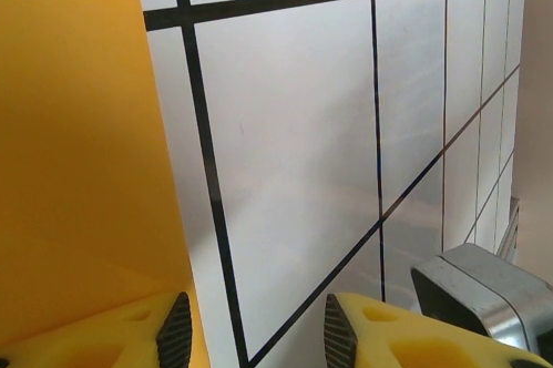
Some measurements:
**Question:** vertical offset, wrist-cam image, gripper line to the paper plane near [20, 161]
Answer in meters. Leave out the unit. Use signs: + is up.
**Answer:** 0.04

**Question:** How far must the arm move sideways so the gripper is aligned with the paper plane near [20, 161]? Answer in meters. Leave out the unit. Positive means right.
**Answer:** -0.04

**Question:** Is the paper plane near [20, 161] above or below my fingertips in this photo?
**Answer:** above

